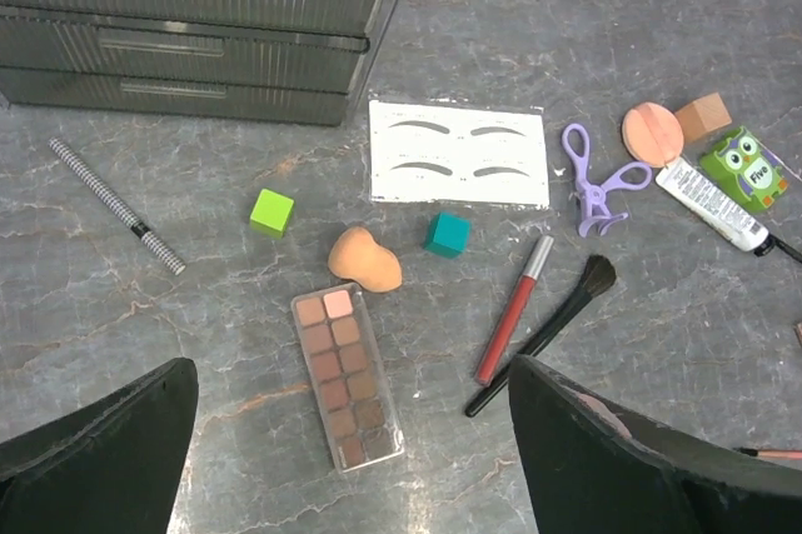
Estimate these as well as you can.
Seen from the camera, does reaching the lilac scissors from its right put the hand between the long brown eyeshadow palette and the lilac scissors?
No.
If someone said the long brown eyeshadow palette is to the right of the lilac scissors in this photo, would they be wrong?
Yes.
